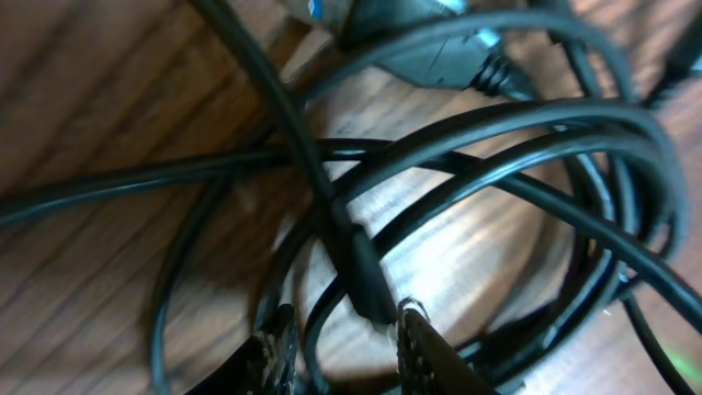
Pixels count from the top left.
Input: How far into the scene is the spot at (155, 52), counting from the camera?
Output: about 6.9 centimetres
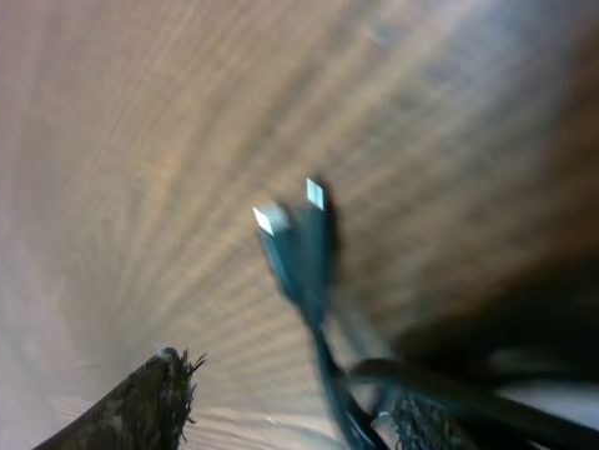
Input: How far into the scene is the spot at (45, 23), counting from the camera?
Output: about 19.3 centimetres
